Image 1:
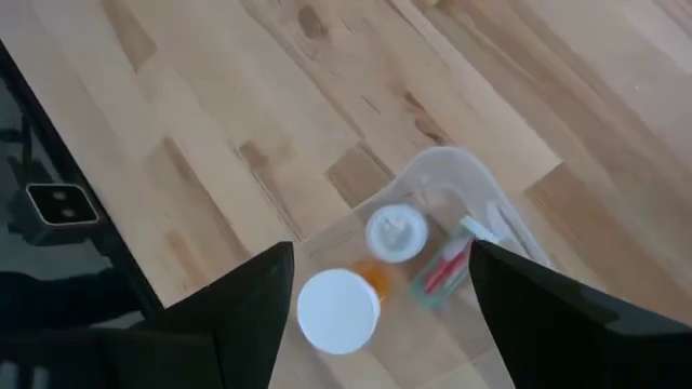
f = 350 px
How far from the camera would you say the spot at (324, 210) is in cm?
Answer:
26.5 cm
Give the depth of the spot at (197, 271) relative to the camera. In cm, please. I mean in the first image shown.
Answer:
28.9 cm
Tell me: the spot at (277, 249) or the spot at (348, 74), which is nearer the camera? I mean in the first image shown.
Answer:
the spot at (277, 249)
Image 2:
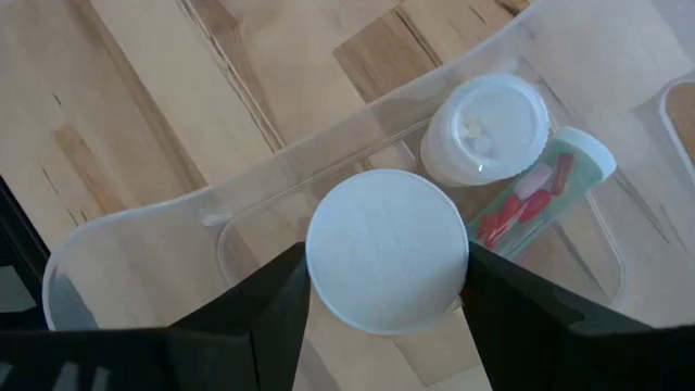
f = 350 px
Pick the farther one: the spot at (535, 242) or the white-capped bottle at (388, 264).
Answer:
the spot at (535, 242)
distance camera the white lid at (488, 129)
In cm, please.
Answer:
10.1 cm
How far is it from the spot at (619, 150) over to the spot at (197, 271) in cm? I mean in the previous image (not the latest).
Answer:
32.0 cm
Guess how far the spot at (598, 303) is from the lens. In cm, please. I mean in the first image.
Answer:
6.5 cm
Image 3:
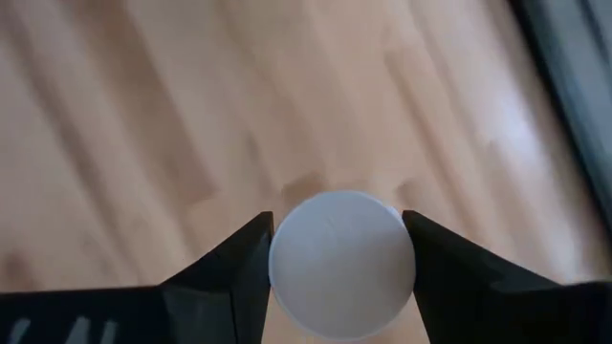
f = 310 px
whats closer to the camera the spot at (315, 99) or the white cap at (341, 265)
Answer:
the white cap at (341, 265)
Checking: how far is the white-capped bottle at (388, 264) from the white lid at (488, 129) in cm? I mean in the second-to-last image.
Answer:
4.8 cm
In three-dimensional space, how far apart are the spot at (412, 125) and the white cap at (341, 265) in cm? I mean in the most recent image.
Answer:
22.1 cm
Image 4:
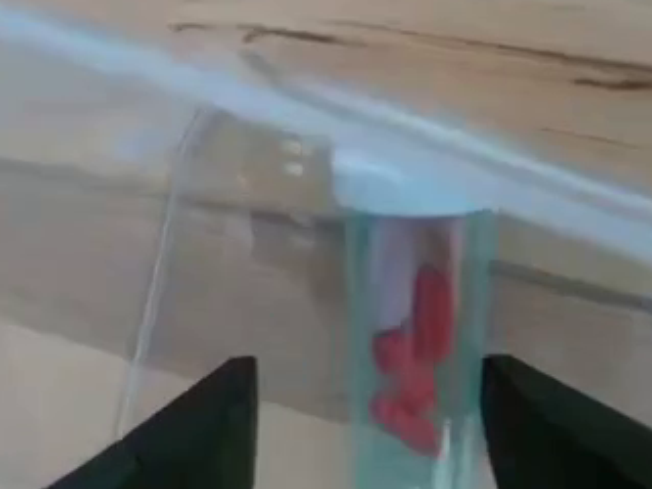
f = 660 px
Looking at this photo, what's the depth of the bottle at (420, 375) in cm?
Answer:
12.3 cm
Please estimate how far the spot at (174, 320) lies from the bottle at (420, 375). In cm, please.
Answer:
5.3 cm
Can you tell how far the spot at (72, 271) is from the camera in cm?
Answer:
14.2 cm
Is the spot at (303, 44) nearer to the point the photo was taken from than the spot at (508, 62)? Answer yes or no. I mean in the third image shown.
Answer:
yes
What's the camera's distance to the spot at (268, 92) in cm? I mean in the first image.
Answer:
28.2 cm
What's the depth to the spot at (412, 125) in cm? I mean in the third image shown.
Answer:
28.1 cm
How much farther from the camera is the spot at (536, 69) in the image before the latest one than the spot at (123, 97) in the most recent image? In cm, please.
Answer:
18.1 cm
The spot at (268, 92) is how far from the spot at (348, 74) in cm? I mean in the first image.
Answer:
6.7 cm
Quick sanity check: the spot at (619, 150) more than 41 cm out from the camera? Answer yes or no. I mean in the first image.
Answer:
no
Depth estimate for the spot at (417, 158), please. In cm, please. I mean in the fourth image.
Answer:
11.8 cm
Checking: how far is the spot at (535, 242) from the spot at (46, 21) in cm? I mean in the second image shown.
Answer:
26.9 cm
